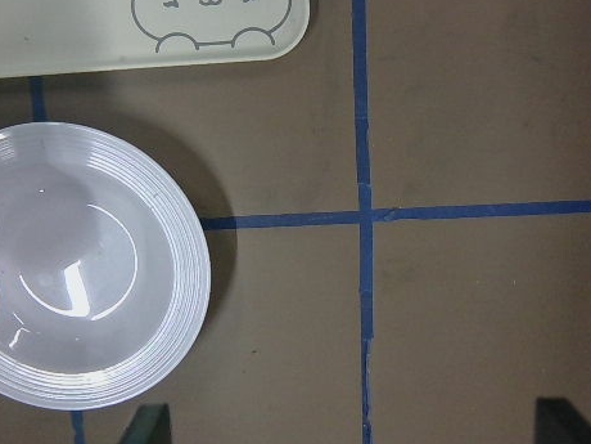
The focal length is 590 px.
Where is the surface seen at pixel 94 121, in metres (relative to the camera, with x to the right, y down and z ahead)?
(-0.152, -0.076, 0.451)

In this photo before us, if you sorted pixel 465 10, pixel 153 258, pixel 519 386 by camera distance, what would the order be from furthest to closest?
pixel 519 386
pixel 153 258
pixel 465 10

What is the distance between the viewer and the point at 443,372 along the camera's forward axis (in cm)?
49.6

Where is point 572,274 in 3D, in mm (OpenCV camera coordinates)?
(222, 42, 473)

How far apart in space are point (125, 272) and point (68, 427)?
151 millimetres

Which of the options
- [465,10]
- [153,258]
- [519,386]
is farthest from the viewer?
[519,386]

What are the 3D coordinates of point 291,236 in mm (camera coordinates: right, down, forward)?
(-3, 11, 470)

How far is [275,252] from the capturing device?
18.65 inches

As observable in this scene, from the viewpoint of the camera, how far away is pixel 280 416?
0.508 meters

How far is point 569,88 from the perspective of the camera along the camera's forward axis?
0.437 m

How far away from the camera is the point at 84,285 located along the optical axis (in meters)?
0.480

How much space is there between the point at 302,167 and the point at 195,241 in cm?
9.8

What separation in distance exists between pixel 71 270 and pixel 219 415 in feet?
0.560

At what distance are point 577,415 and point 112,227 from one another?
0.392 metres

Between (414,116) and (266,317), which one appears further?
(266,317)

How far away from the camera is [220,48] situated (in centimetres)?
43.4

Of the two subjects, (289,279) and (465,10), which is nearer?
(465,10)

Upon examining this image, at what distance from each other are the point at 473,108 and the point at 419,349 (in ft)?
0.652

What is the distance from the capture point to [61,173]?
17.47 inches

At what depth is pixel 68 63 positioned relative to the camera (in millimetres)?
440

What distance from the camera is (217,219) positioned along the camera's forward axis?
1.535 ft

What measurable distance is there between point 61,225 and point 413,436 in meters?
0.337

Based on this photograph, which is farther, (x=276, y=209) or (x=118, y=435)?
(x=118, y=435)
